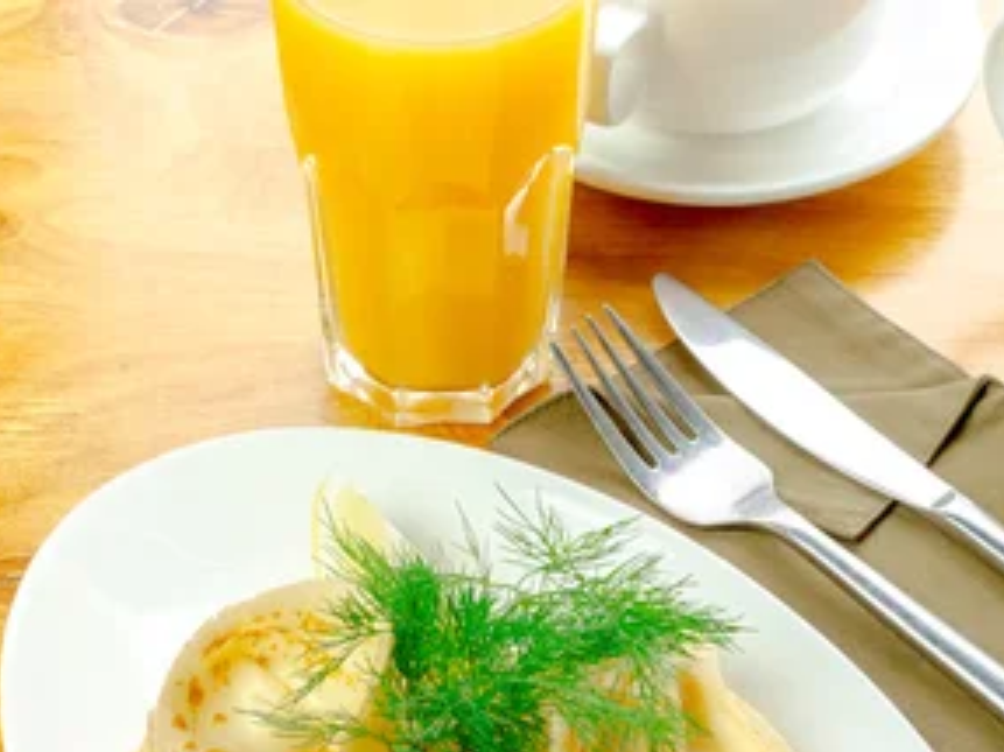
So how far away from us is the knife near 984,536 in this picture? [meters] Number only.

0.83

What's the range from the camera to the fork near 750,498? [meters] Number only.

0.84

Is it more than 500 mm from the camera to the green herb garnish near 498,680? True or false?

true

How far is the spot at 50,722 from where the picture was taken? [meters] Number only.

0.77

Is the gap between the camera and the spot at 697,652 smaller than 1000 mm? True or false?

true

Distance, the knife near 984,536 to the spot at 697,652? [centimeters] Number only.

10

